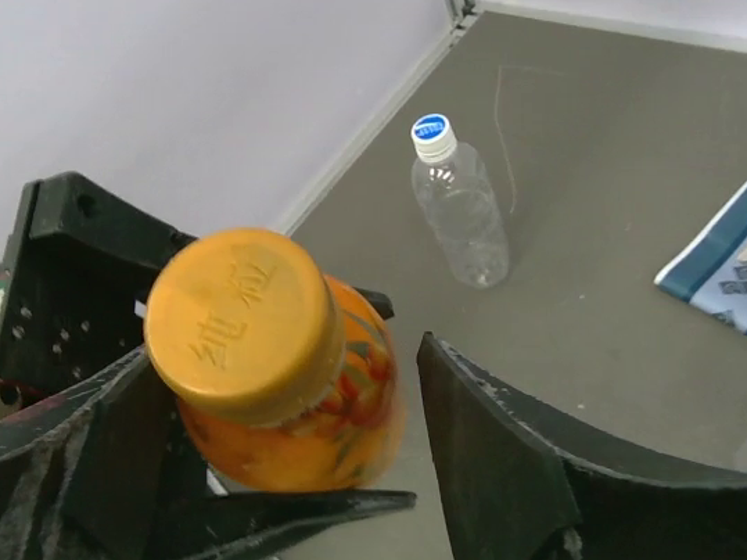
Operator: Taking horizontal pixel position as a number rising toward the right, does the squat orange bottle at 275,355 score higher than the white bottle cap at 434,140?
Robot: no
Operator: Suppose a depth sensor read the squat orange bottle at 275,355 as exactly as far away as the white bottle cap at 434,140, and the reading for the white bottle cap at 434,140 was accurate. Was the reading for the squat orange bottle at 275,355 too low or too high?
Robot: too high
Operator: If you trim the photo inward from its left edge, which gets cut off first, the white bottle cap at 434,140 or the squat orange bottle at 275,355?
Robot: the squat orange bottle
